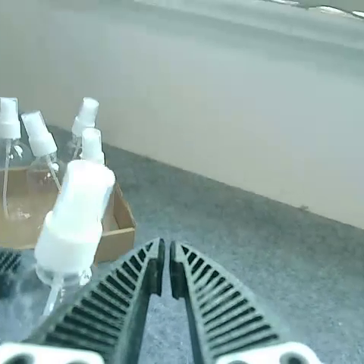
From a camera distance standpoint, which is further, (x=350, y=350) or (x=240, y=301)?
(x=350, y=350)

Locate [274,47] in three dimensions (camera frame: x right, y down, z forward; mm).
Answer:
(118, -171, 434)

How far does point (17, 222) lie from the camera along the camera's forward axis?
407 millimetres

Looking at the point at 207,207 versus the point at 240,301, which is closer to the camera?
the point at 240,301

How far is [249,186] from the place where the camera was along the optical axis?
0.54 meters

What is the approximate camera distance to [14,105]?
1.199 feet

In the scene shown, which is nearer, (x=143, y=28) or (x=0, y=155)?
(x=0, y=155)

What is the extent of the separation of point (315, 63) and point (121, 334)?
1.393 feet

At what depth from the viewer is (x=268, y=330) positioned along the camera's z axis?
0.276 ft

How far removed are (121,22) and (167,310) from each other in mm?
410

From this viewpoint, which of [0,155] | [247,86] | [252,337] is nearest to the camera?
[252,337]

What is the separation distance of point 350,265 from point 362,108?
19.5 centimetres

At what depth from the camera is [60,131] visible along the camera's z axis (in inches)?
24.48

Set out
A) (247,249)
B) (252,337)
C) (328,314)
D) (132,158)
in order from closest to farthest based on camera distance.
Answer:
(252,337)
(328,314)
(247,249)
(132,158)

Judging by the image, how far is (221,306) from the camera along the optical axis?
0.307 ft

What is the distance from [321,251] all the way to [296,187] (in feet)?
0.36

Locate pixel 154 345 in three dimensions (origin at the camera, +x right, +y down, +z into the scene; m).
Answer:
(-0.024, 0.144, 0.302)

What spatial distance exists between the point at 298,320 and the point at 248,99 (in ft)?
0.95

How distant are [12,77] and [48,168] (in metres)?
0.40

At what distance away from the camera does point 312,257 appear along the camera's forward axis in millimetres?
421

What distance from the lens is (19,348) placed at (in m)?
0.07

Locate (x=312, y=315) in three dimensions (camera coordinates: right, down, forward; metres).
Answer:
(0.134, 0.137, 0.349)

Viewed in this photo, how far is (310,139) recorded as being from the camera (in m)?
0.47
